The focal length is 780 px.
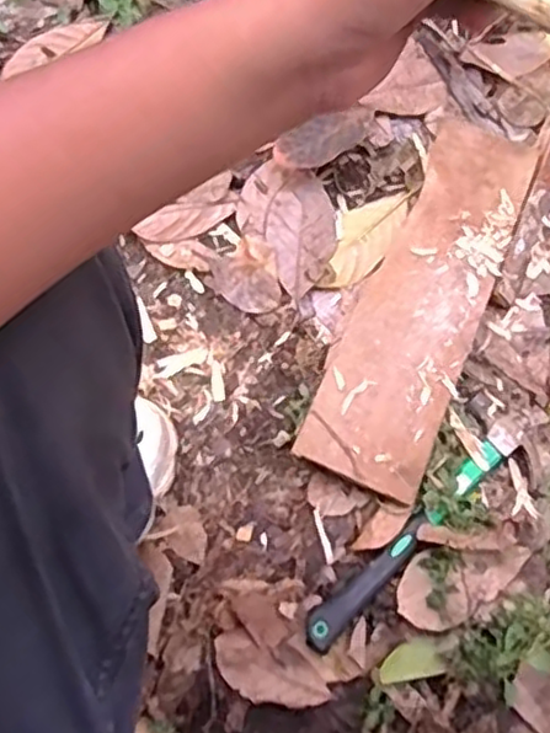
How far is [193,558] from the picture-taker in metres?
0.724

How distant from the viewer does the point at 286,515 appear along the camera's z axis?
2.426 ft

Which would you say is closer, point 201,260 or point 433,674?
point 433,674

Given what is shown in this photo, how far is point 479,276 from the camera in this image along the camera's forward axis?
75.9cm

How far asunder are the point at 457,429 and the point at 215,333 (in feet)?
0.835

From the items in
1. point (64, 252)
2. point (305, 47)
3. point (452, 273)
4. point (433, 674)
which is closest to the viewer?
point (305, 47)

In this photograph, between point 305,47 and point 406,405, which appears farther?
point 406,405

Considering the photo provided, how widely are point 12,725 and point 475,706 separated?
0.430m

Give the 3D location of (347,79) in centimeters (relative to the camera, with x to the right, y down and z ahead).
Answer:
(2.7, -10.7, 27.6)

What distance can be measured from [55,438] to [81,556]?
0.062 meters

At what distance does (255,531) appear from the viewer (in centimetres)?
73.8

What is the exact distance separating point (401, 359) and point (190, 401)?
20.8cm

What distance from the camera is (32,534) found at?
36.8cm

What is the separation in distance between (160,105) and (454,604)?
558mm

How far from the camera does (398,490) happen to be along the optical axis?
711 millimetres

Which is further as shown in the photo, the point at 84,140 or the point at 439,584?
the point at 439,584

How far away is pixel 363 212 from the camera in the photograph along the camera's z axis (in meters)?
0.814

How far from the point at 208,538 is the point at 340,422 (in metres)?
0.155

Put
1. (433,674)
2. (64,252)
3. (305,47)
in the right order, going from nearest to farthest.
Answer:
(305,47), (64,252), (433,674)

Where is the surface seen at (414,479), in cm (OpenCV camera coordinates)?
(12.6, 9.6, 71.0)

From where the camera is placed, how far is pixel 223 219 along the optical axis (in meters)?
0.820

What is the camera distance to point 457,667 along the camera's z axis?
690 millimetres

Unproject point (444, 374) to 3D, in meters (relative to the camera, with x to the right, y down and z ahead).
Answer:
(0.162, 0.004, 0.731)
